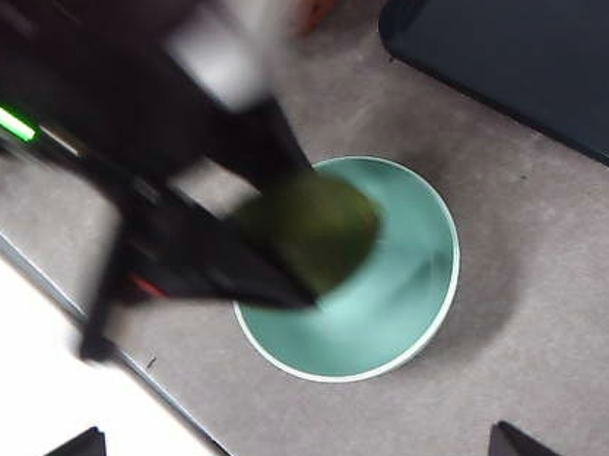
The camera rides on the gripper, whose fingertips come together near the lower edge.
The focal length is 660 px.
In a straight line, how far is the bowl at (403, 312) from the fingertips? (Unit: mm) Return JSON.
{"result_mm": 258}

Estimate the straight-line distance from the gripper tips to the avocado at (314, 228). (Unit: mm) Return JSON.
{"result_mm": 125}

